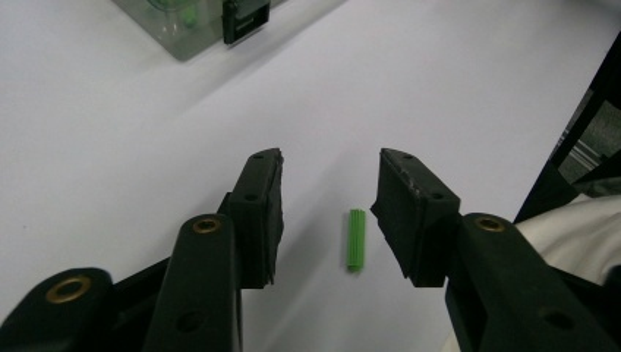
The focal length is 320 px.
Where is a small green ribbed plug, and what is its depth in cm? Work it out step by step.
Pixel: (356, 239)
Endpoints: (354, 272), (357, 209)
Size in pixels = √((357 − 354)² + (272 − 209)²) = 63 px
True size ≈ 2.6 cm
Distance = focal length × true size / size in pixels = 320 × 2.6 / 63 = 13.2 cm
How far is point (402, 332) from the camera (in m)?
0.125
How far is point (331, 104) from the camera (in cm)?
16.2
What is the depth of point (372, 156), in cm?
15.5
